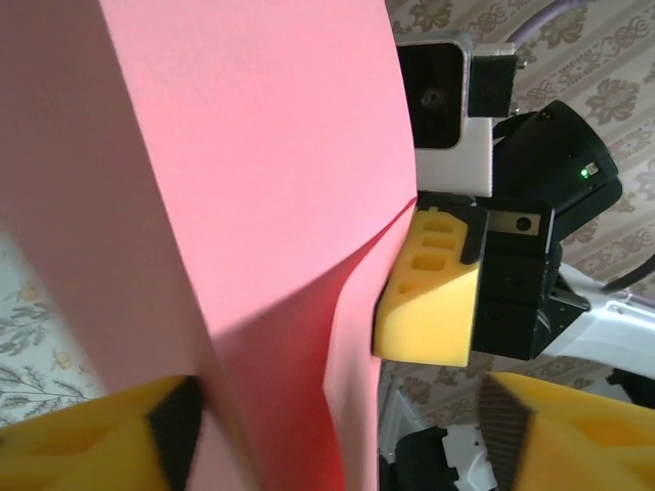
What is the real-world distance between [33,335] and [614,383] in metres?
0.536

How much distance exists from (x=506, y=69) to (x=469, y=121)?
0.083 feet

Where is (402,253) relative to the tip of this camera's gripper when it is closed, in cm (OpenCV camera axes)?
(2.2, -3.2, 3.6)

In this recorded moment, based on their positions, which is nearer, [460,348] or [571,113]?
[460,348]

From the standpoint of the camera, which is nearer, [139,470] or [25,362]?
[139,470]

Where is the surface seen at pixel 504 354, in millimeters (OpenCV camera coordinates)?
(75, 47, 173)

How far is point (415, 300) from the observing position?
0.112m

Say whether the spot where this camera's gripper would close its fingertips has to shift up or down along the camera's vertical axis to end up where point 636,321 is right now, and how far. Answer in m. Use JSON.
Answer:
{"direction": "down", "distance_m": 0.023}

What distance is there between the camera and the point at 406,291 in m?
0.116

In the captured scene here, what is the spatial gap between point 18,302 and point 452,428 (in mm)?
452

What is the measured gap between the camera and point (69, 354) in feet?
1.075

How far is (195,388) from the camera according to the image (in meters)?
0.092

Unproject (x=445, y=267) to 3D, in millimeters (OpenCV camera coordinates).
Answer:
(35, 6, 121)

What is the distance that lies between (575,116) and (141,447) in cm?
24.3

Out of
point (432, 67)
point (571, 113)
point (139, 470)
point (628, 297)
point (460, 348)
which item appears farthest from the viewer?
point (628, 297)

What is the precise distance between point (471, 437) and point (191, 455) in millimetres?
431

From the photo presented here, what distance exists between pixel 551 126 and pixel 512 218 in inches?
3.28

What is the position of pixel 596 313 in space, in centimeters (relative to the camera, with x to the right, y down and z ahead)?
(19.2, 4.9, 28.6)

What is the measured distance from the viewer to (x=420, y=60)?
0.509ft

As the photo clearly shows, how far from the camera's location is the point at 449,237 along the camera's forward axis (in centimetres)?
13.5

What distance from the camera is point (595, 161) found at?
0.702 ft

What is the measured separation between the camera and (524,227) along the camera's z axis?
0.173 m

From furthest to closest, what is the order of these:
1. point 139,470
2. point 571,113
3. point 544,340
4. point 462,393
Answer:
point 462,393 → point 544,340 → point 571,113 → point 139,470

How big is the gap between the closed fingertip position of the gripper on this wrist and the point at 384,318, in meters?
0.025

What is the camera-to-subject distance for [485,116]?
6.33 inches

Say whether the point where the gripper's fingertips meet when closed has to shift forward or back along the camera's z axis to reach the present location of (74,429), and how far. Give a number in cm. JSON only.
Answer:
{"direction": "back", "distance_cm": 2.5}

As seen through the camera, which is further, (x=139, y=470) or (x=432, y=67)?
(x=432, y=67)
